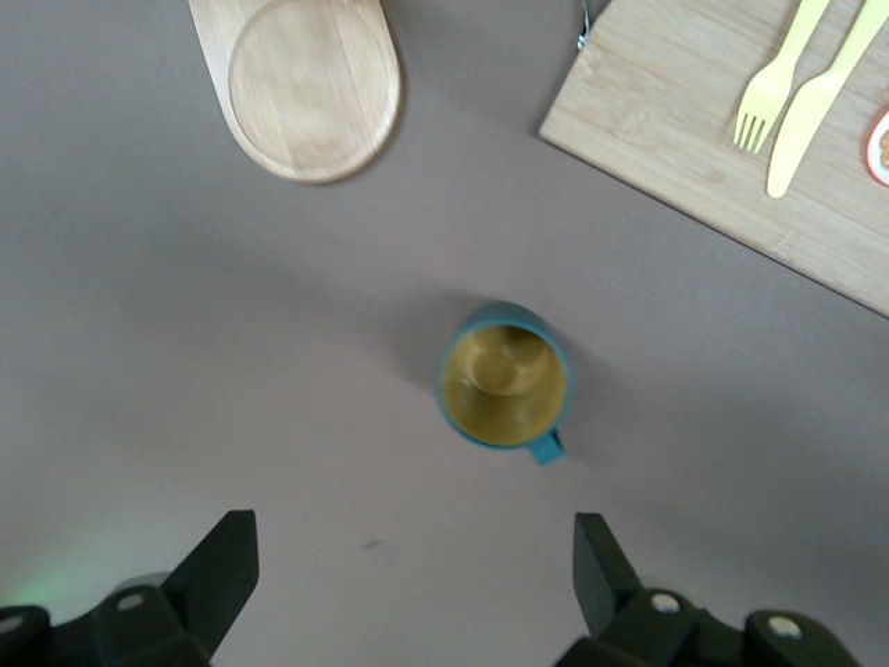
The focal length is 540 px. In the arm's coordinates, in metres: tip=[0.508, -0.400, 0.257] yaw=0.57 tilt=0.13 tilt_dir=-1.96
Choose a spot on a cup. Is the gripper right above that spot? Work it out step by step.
Cup: pixel (504, 374)
Going straight down, the gripper lands at: (472, 363)
Error right in the image ≈ 0.025 m
Error up in the image ≈ -0.009 m
Image right, in the arm's axes = (cos(yaw), sin(yaw)) = (cos(0.57), sin(0.57)) = (0.842, 0.540)
Image up, in the arm's axes = (-sin(yaw), cos(yaw)) = (-0.540, 0.842)
Move = error right × image right + error up × image up = 0.025 × (0.842, 0.540) + (-0.009) × (-0.540, 0.842) = (0.026, 0.006) m
Target = tip + move = (0.508, -0.400) + (0.026, 0.006) = (0.534, -0.394) m
Distance to move = √(0.026² + 0.006²) = 0.027 m
Lined up (within 0.02 m)? 0.027 ≥ 0.02, so no
